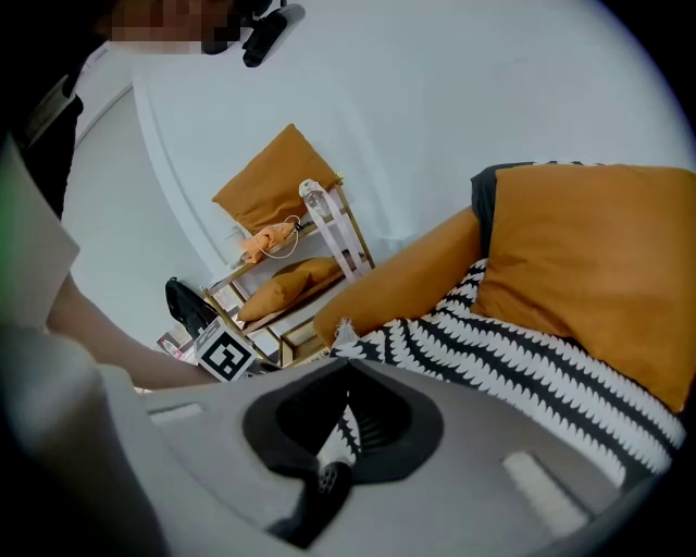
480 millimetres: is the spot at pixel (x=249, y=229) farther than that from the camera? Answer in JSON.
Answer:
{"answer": true}
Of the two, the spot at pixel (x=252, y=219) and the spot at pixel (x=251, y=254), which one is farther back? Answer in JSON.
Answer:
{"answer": "spot at pixel (x=252, y=219)"}
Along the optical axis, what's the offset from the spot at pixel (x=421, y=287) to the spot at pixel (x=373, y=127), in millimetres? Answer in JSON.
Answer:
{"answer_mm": 295}
